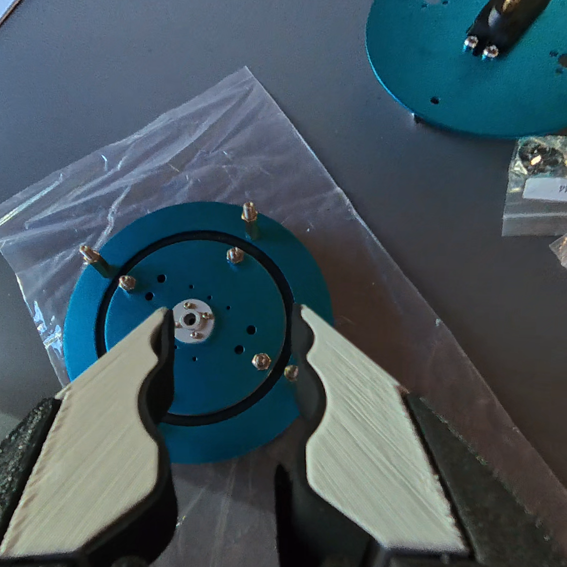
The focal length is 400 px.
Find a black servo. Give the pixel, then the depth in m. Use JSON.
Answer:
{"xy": [504, 32], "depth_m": 0.217}

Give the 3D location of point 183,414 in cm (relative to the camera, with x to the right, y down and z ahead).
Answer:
(-4.2, 5.5, 15.8)

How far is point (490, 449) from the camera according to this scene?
0.581 feet

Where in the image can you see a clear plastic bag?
(226, 162)

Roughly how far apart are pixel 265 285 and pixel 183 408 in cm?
6.5

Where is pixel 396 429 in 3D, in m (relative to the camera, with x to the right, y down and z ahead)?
(0.023, 0.031, 0.083)

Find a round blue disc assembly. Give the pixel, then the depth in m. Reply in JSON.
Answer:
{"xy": [210, 385], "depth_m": 0.163}

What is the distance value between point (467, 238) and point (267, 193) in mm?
104

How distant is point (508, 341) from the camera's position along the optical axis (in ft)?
0.65

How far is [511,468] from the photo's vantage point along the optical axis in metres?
0.17

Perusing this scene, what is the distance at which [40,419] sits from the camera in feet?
0.25

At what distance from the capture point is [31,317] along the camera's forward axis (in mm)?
201

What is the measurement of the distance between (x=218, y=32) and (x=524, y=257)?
8.65 inches

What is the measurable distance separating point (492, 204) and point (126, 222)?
0.627ft

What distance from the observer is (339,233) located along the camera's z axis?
0.722 ft

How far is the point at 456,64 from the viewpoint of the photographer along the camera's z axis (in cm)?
22.0

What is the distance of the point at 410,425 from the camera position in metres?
0.08
